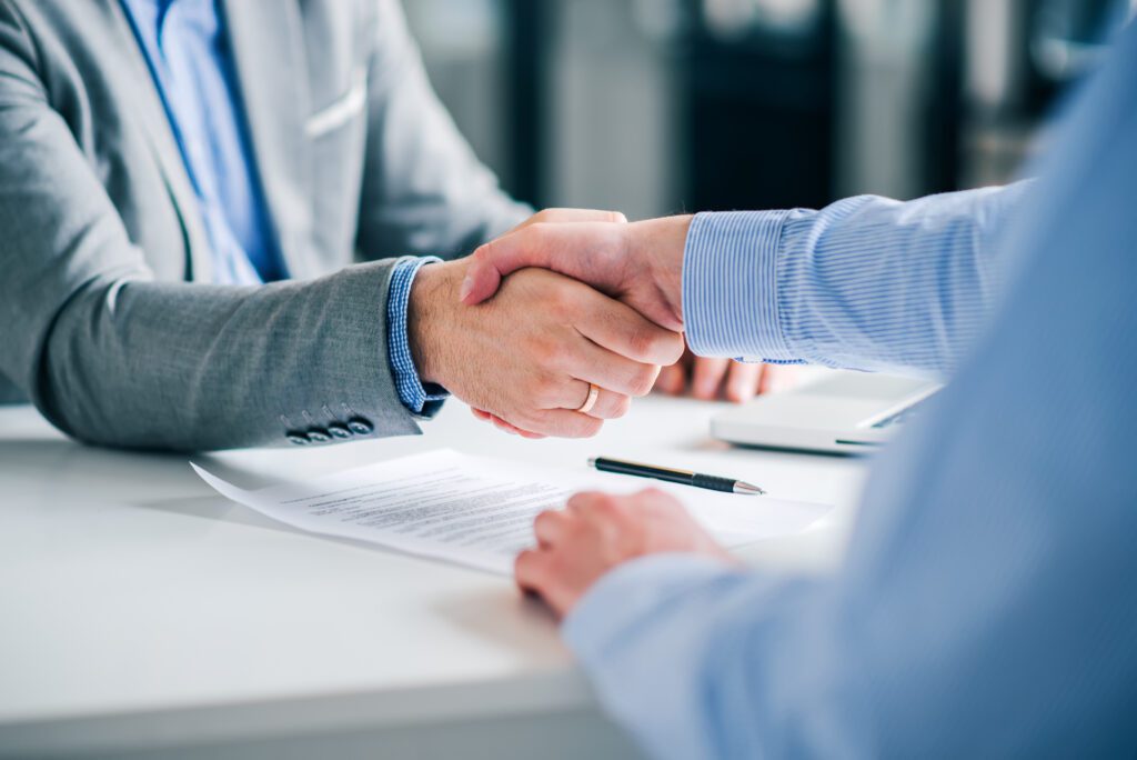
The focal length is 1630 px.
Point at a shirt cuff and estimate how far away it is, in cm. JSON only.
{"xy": [401, 343], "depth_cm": 88.6}
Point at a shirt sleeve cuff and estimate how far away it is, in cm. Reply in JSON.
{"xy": [735, 287], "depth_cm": 87.4}
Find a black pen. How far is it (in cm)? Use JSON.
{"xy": [676, 477], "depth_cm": 88.1}
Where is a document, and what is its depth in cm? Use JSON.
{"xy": [478, 509], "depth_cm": 83.0}
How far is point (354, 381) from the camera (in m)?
0.89
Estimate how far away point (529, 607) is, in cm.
70.1
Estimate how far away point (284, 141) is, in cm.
128.0
